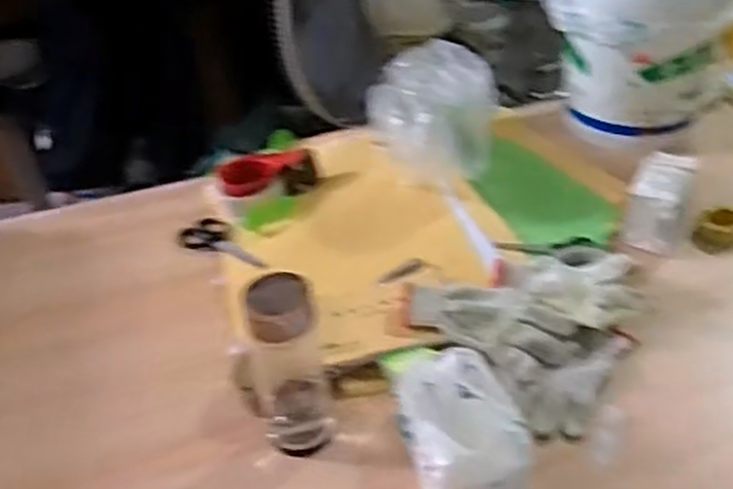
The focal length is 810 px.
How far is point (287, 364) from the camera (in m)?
0.750
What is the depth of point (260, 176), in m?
1.115
